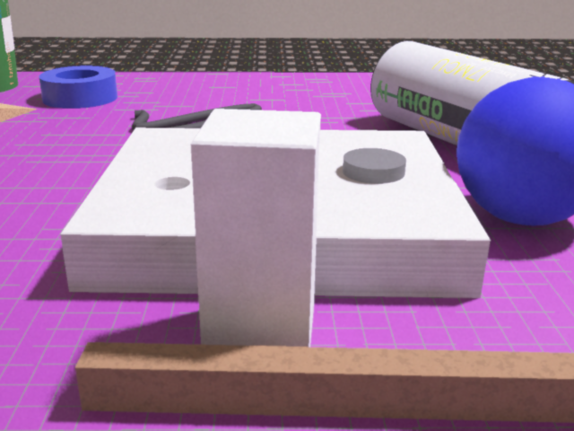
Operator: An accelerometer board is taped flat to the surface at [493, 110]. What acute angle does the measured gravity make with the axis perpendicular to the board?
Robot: 50°
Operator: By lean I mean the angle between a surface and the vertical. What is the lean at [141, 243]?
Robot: 0°
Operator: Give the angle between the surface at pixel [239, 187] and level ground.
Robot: 90°
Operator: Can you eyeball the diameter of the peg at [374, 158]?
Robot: 28 mm
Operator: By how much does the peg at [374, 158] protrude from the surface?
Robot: 7 mm
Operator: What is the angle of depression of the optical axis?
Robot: 25°
